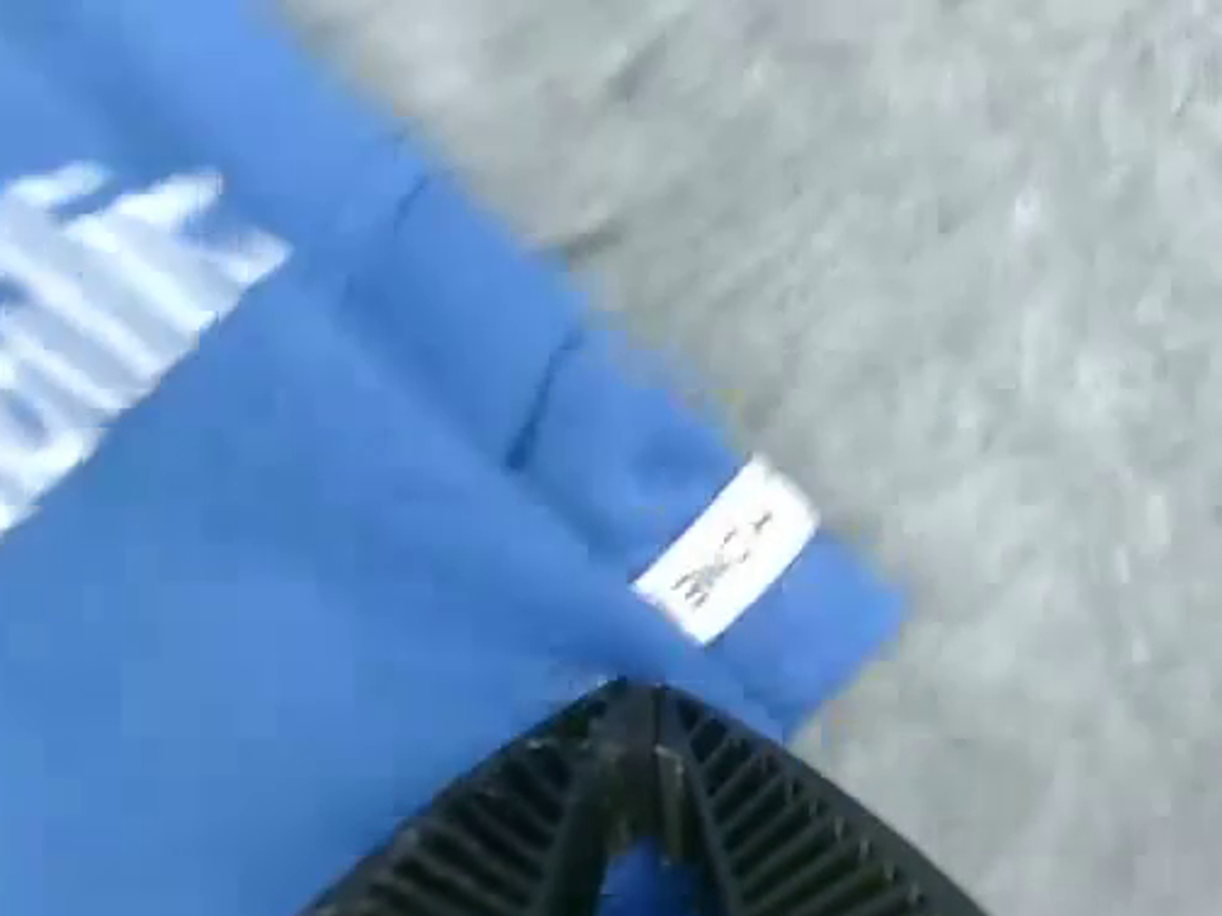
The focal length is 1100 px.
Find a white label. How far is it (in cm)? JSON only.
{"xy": [725, 552], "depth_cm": 12.3}
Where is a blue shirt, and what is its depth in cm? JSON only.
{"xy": [258, 608], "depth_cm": 12.0}
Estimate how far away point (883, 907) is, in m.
0.10
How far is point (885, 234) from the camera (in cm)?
11.9
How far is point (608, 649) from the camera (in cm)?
12.6
